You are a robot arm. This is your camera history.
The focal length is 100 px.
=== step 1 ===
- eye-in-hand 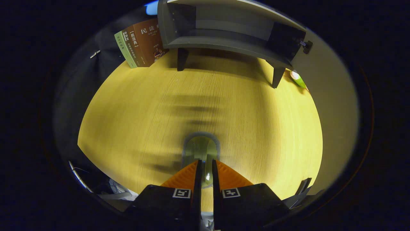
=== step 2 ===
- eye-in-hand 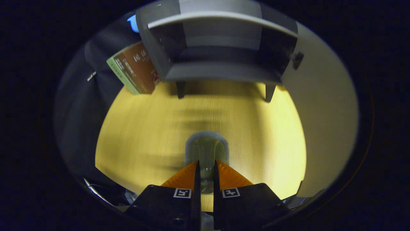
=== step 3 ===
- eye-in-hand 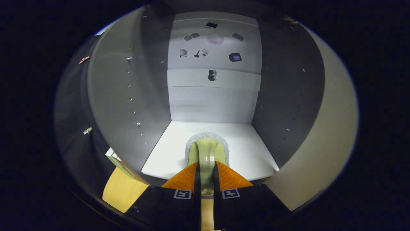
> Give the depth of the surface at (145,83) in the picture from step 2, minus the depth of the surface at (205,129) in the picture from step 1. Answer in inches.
3.5 inches
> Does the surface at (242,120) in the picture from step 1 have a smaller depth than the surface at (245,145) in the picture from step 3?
yep
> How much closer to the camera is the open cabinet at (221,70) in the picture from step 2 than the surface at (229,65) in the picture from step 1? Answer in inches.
1.7 inches
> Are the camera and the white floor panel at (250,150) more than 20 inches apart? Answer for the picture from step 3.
nope
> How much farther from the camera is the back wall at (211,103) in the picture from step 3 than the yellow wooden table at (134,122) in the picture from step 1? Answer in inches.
7.8 inches
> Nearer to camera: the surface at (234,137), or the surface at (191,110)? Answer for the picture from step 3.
the surface at (234,137)
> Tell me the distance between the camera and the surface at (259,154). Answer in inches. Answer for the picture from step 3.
approximately 11.1 inches
